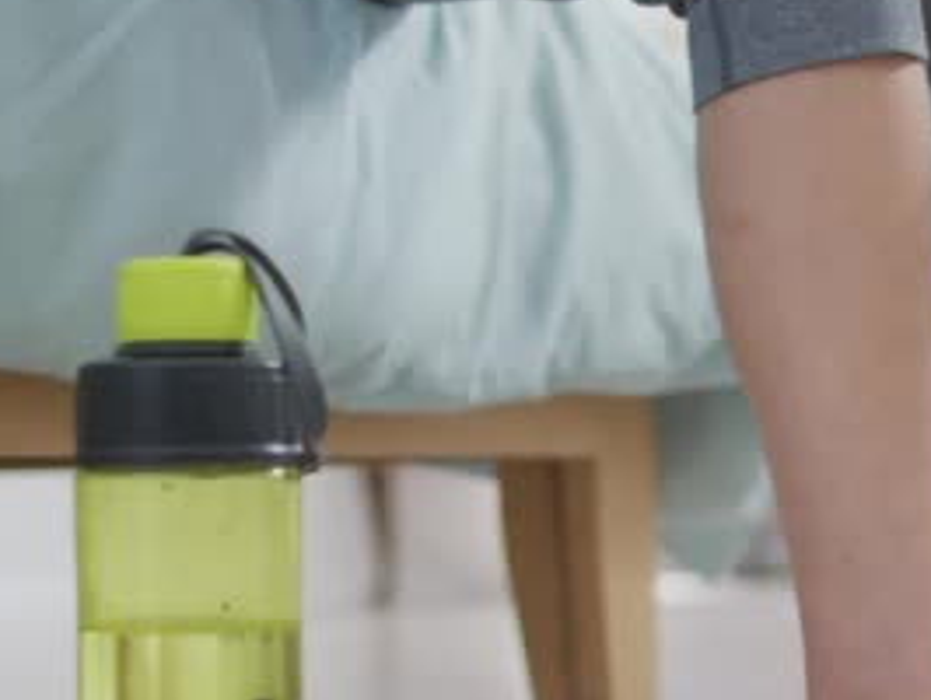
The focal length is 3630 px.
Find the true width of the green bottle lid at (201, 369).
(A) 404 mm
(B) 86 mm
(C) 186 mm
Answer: (B)
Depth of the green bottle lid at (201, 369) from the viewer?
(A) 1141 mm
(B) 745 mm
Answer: (A)
